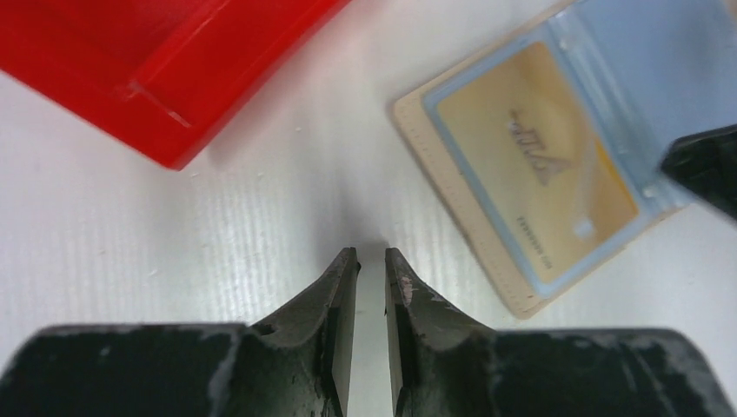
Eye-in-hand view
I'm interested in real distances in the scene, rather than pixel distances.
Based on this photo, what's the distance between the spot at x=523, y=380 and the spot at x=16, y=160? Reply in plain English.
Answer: Straight-line distance, the spot at x=523, y=380 to the spot at x=16, y=160: 0.189 meters.
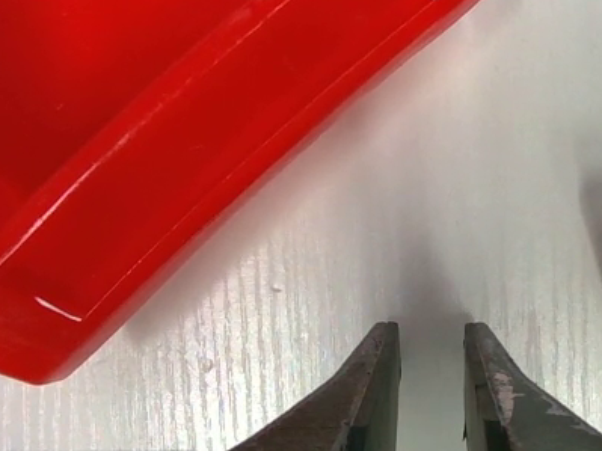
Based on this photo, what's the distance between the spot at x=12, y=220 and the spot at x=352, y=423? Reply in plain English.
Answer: Straight-line distance, the spot at x=12, y=220 to the spot at x=352, y=423: 0.069 meters.
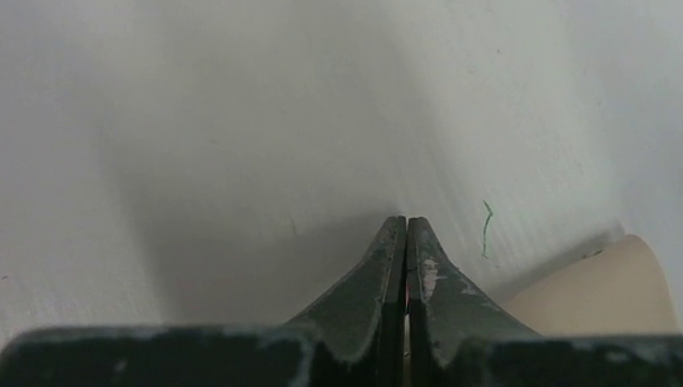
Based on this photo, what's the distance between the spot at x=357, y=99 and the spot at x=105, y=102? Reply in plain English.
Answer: Straight-line distance, the spot at x=357, y=99 to the spot at x=105, y=102: 0.062 meters.
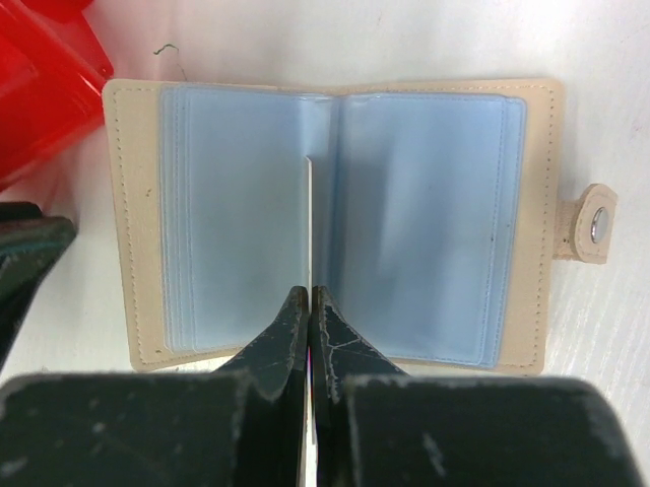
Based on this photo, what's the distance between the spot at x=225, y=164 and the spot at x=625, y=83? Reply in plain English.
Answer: Straight-line distance, the spot at x=225, y=164 to the spot at x=625, y=83: 0.139 meters.
